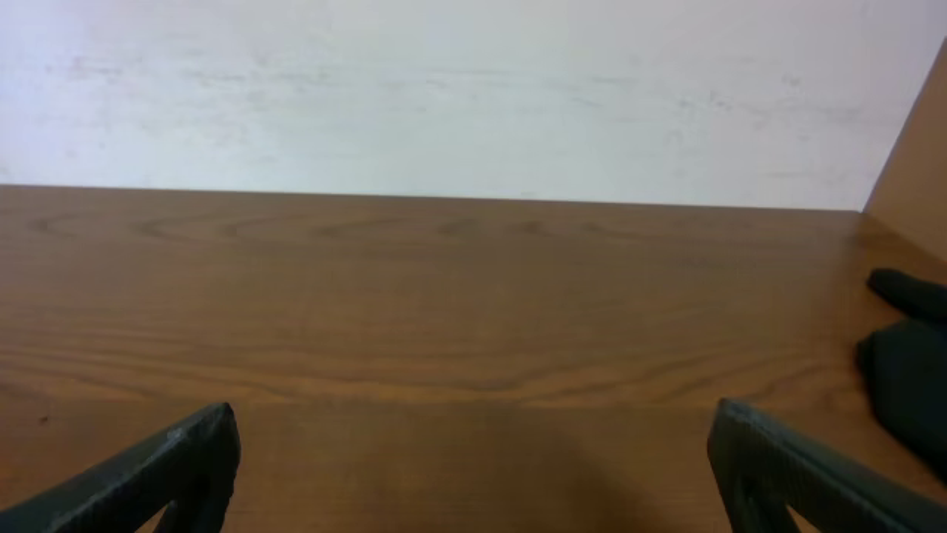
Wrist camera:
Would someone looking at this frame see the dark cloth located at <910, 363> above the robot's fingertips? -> yes
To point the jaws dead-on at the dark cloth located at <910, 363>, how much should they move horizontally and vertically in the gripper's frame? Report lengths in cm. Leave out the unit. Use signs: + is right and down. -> +31.8, +13.7
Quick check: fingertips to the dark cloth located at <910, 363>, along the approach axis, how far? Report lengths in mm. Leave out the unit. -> 214
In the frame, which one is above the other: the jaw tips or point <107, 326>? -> point <107, 326>
